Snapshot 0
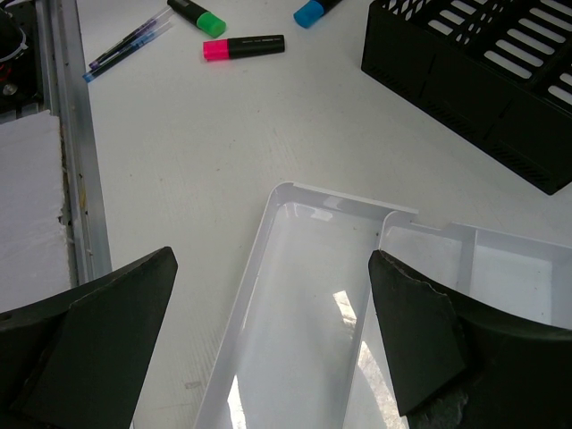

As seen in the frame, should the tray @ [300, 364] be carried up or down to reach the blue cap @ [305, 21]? up
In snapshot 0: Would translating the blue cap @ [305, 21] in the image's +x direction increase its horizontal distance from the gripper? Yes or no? yes
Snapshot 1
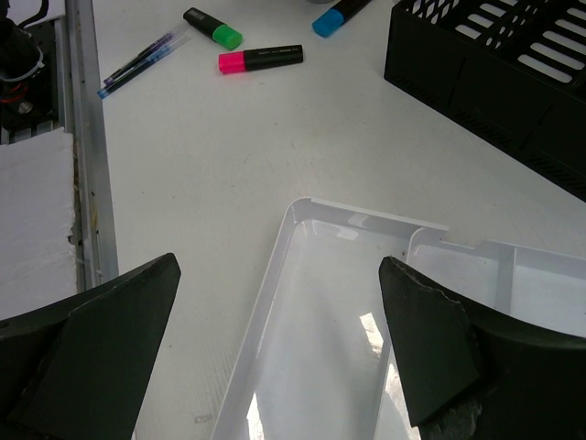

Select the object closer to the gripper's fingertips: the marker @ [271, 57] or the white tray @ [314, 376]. the white tray
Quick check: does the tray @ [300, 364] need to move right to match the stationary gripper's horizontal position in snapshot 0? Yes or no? no
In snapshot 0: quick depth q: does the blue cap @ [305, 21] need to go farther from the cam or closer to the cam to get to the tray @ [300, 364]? closer
